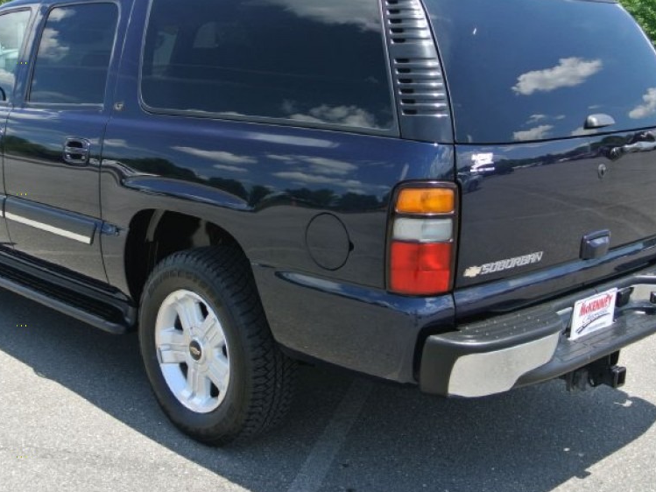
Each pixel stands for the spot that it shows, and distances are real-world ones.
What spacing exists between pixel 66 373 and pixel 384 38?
8.36 ft

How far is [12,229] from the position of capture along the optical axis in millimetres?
4313

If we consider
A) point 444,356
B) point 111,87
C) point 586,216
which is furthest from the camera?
point 111,87

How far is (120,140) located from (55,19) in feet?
3.60

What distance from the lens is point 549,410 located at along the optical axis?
381cm

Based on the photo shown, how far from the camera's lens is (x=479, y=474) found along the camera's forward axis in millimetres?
3247

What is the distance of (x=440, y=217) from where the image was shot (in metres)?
2.60

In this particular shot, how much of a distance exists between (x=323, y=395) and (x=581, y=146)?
5.75 ft

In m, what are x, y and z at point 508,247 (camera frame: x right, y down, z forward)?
(0.63, 0.00, 2.81)

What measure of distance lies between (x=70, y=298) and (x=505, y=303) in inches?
92.0

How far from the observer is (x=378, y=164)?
2.64 meters

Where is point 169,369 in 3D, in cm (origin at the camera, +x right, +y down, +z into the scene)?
(-71, 55, 353)

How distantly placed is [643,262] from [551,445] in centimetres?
89

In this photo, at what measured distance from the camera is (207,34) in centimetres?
336

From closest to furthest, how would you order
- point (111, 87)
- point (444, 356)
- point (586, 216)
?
point (444, 356) → point (586, 216) → point (111, 87)

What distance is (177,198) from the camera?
10.7 feet

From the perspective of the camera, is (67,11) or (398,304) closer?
(398,304)

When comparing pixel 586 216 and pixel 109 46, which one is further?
pixel 109 46

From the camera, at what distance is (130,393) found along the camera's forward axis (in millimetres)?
3921

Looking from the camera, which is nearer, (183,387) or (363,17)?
(363,17)

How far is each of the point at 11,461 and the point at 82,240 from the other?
1.09m

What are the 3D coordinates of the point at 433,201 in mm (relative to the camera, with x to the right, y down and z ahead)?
(345, -145, 2591)

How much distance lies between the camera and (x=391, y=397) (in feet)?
12.8
